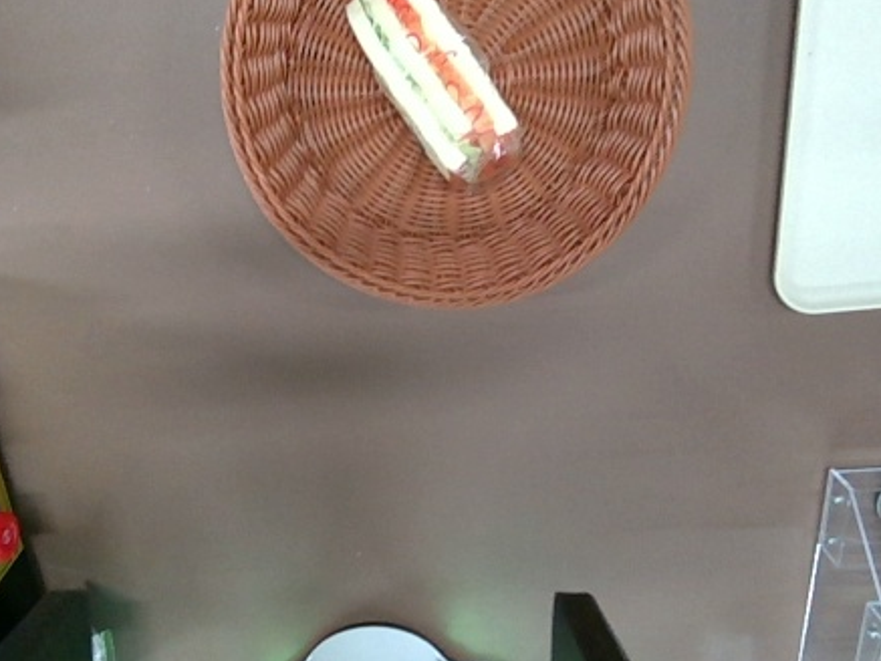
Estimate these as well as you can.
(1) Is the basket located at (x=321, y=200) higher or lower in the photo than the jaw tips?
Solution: The basket located at (x=321, y=200) is higher in the photo.
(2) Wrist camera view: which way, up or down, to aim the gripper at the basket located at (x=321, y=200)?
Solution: Up, in the camera frame.
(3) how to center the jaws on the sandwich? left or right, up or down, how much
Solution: The offset is 4.2 centimetres right and 16.5 centimetres up.
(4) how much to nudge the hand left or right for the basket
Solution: Just about 3.1 centimetres left.
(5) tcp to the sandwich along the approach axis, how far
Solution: Approx. 31.4 centimetres.
